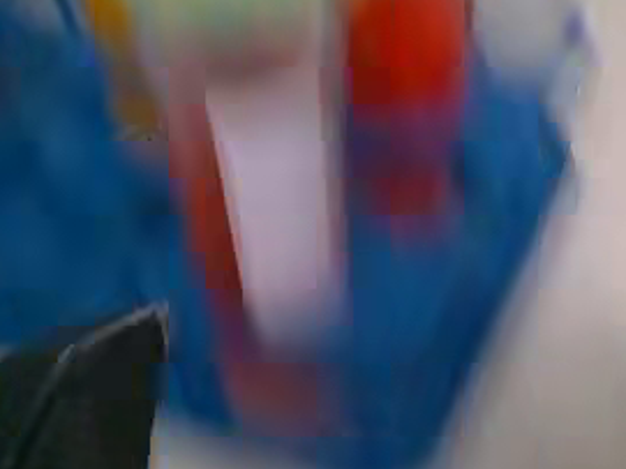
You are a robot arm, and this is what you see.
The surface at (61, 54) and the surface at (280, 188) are 14.0 cm apart.
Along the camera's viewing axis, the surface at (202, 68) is 12.9 cm out.
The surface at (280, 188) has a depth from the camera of 14.2 cm.
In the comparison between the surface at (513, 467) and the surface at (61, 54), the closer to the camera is the surface at (513, 467).
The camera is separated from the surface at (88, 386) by 8.1 cm.
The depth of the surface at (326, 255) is 15.6 cm.
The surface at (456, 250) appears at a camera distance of 19.0 cm.
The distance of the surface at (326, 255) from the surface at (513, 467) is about 6.4 cm.
